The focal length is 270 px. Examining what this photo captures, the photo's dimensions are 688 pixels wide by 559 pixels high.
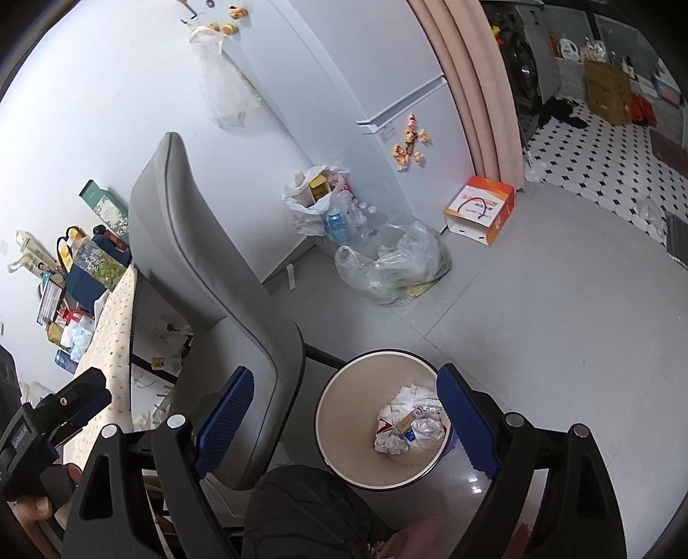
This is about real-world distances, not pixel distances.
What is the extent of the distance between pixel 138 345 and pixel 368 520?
4.322 ft

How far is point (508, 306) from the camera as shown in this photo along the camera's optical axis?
0.753m

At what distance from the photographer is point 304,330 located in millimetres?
1129

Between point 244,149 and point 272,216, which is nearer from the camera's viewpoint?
point 244,149

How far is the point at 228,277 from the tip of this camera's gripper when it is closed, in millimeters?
318

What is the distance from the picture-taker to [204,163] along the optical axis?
0.885 meters

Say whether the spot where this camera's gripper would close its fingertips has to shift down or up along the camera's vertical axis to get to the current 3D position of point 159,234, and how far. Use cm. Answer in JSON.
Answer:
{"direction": "up", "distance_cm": 18.5}

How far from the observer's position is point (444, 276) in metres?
0.936

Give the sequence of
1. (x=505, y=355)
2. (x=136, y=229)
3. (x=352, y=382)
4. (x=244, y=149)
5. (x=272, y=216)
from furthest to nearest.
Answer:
(x=272, y=216)
(x=244, y=149)
(x=505, y=355)
(x=136, y=229)
(x=352, y=382)

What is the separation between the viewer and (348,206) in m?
0.960

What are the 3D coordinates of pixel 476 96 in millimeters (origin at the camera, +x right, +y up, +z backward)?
(470, 707, -651)

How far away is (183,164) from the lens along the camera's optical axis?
0.316 m

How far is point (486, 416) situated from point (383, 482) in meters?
0.379

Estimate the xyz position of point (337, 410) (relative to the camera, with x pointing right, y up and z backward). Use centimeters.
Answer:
(-1.3, -22.3, -47.8)

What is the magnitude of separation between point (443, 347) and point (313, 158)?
0.937m

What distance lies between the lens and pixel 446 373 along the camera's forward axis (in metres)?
0.103

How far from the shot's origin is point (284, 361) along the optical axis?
1.666 feet

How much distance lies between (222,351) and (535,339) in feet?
2.995

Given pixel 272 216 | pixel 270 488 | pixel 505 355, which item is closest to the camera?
pixel 270 488

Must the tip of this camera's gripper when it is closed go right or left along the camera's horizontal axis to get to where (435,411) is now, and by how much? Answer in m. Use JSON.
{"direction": "right", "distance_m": 0.210}

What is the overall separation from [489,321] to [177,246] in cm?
85.3

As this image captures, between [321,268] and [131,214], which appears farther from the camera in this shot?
[321,268]

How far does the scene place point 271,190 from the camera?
1.124m

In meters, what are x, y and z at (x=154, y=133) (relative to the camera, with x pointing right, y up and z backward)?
(-0.745, 0.635, -0.689)

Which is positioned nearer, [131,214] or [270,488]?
[270,488]

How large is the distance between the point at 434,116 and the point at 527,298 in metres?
0.696

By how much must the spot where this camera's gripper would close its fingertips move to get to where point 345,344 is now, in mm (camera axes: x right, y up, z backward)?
(6, -150, -862)
